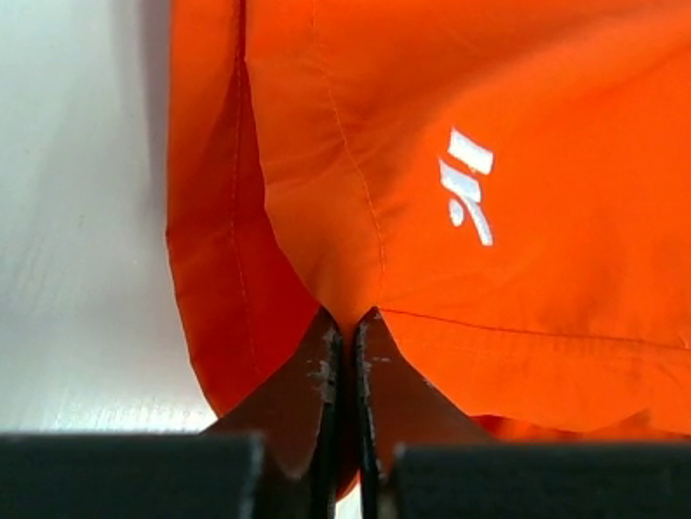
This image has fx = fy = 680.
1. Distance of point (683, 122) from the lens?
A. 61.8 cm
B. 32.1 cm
B
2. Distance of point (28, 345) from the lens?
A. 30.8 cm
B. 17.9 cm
B
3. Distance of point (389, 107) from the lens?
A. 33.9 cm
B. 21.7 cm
B
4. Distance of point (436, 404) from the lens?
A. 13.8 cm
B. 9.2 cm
B
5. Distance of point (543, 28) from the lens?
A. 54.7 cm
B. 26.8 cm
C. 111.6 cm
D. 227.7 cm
B
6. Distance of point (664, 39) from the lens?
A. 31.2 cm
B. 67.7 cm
A
